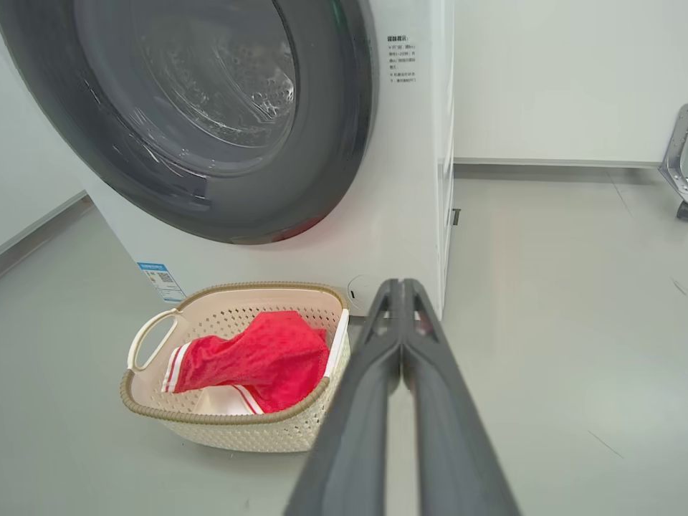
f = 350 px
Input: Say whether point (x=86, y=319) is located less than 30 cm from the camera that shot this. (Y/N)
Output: N
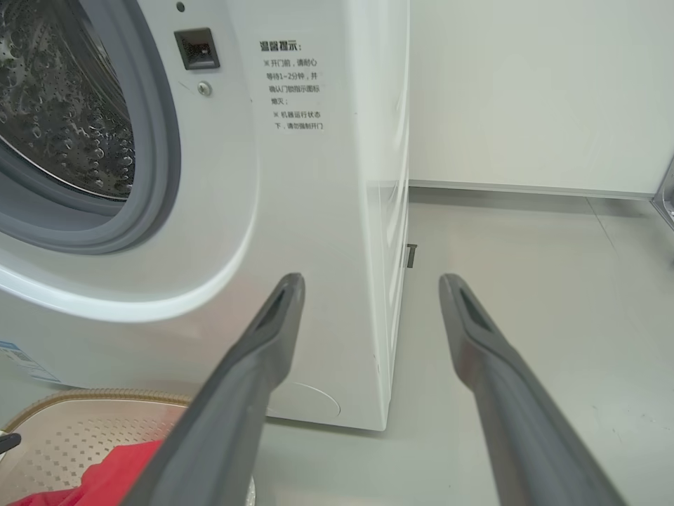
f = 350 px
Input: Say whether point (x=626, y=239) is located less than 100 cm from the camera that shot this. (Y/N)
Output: Y
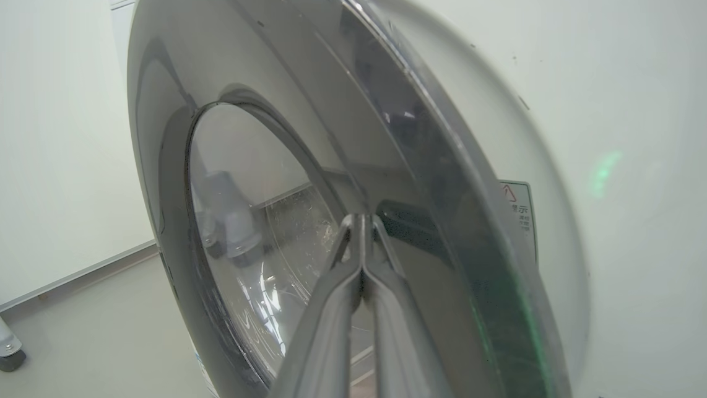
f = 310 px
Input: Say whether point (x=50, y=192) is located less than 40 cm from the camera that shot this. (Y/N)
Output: N
